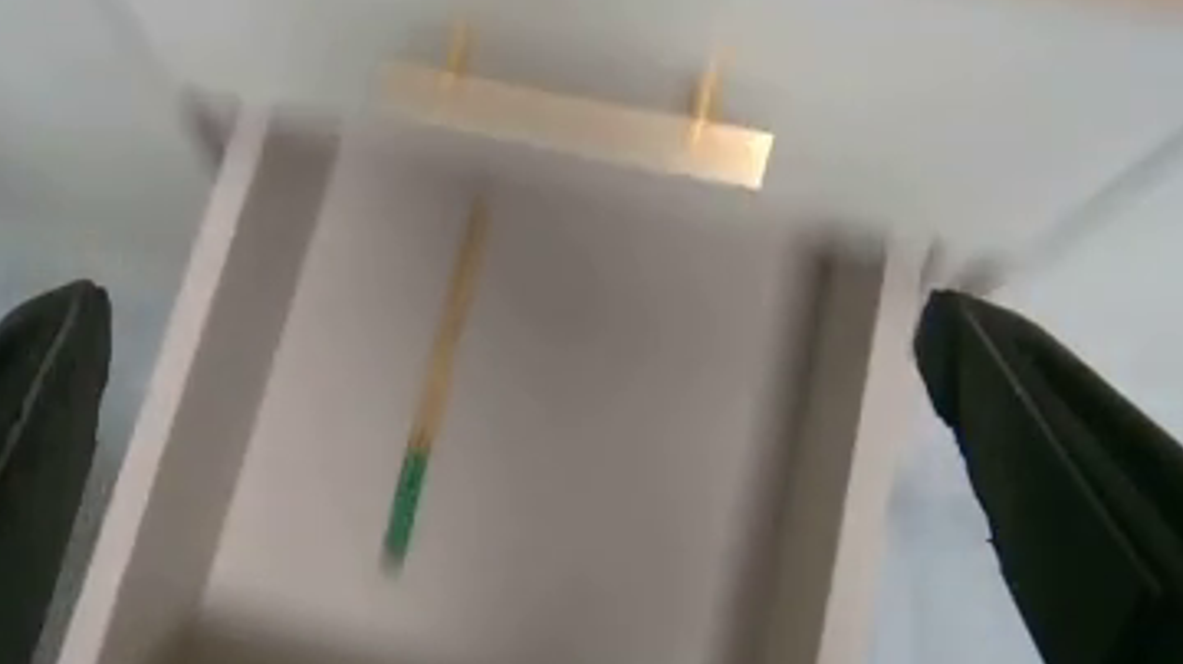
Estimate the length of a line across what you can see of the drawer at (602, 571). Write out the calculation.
Real size ≈ 32.7 cm
Opposite edges: (123, 471), (866, 627)
Apparent size = √((866 − 123)² + (627 − 471)²) = 759 px
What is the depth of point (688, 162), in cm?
36.1
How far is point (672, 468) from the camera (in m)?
0.603
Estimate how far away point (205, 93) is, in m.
0.408
